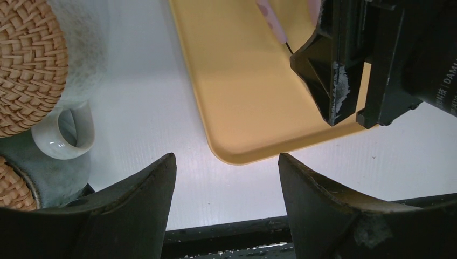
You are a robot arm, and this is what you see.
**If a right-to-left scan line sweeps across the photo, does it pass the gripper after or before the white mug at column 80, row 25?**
before

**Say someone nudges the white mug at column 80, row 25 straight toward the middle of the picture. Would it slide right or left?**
right

